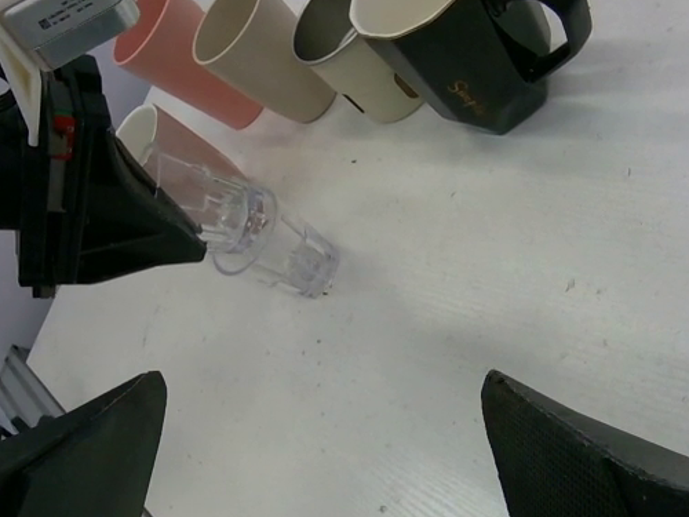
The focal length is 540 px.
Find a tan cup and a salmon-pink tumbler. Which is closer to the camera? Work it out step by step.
Tan cup: pixel (245, 31), depth ≈ 37.7 cm
Salmon-pink tumbler: pixel (153, 50), depth ≈ 43.8 cm
Comparison: 37.7 < 43.8
Closer to the camera: tan cup
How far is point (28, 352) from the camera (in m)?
0.75
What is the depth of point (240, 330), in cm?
44.3
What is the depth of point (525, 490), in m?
0.12
